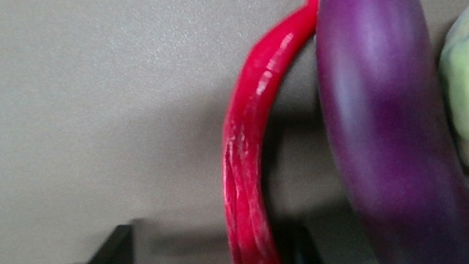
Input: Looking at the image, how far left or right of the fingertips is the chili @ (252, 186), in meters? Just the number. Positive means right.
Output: 0.018
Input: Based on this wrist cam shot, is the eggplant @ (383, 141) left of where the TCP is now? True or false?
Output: false
